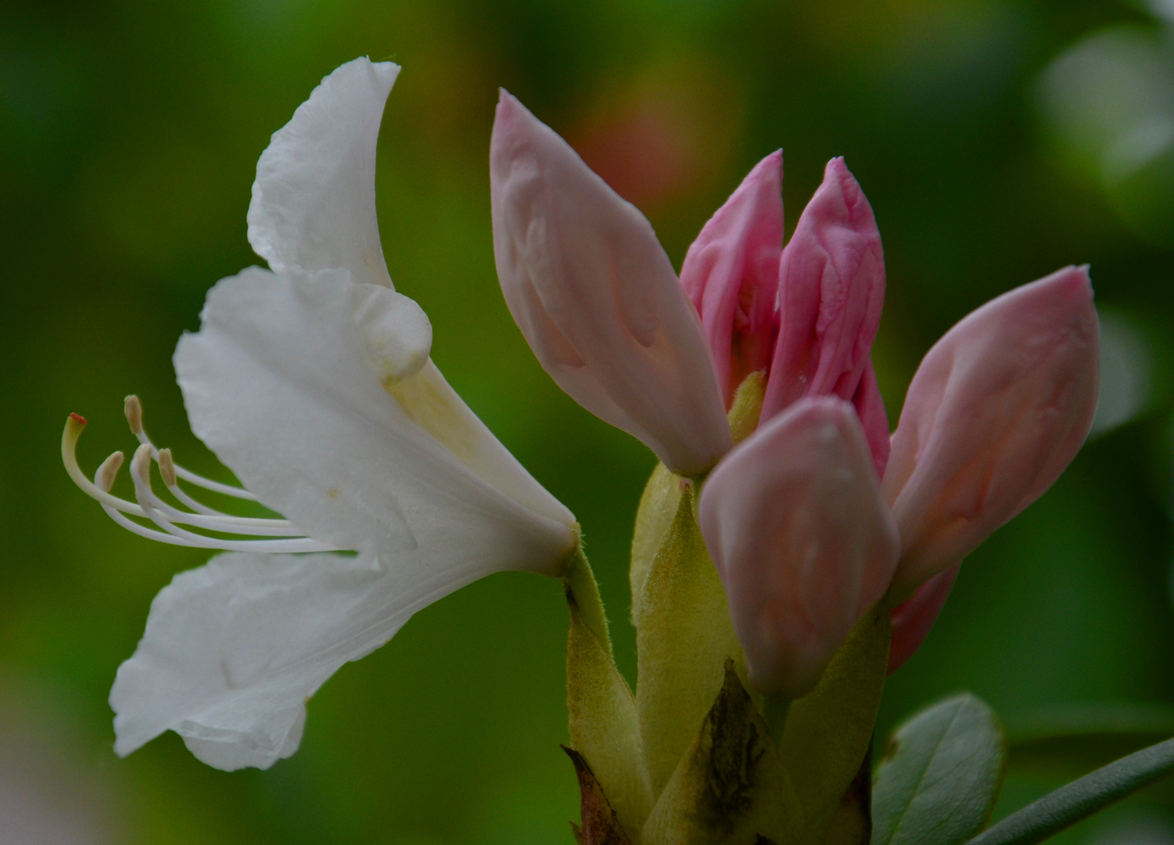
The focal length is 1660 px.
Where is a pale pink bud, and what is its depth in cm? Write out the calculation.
Location: (599, 296)
Endpoints: (497, 113), (705, 469)
Size in pixels = sqrt((705 - 497)**2 + (469 - 113)**2) = 412 px
Actual size ~ 3.5 cm
Distance from the camera = focal length * actual size / size in pixels = 1660 * 3.5 / 412 = 14.1 cm
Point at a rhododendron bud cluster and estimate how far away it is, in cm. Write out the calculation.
Location: (796, 370)
Endpoints: (496, 196), (998, 525)
Size in pixels = sqrt((998 - 496)**2 + (525 - 196)**2) = 600 px
Actual size ~ 5.1 cm
Distance from the camera = focal length * actual size / size in pixels = 1660 * 5.1 / 600 = 14.1 cm
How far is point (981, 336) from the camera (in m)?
0.14
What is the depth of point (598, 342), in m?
0.14
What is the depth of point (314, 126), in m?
0.16
